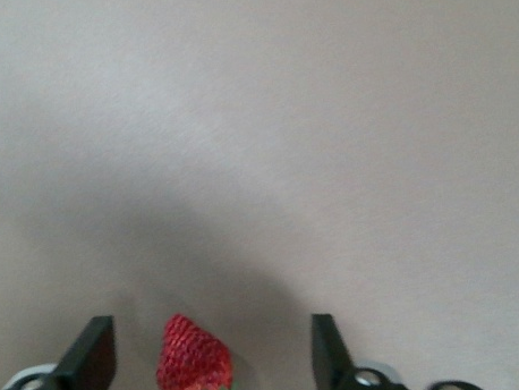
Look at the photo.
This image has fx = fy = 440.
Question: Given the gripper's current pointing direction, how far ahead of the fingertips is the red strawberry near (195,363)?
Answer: approx. 0.009 meters

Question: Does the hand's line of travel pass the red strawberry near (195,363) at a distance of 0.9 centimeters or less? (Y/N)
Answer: N

